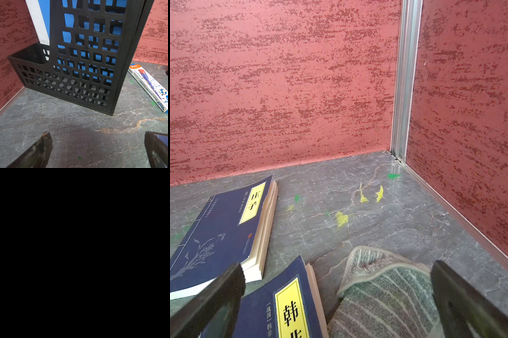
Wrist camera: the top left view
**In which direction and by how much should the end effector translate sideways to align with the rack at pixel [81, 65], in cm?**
left: 3.0

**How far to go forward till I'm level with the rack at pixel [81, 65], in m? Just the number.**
0.098

